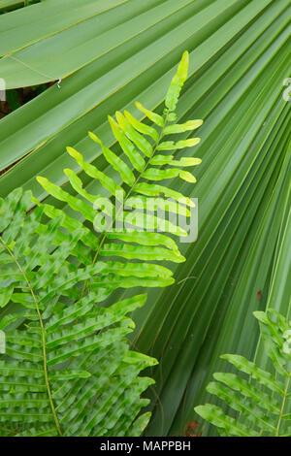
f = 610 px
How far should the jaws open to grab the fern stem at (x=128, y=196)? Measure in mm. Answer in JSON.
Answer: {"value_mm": 3}
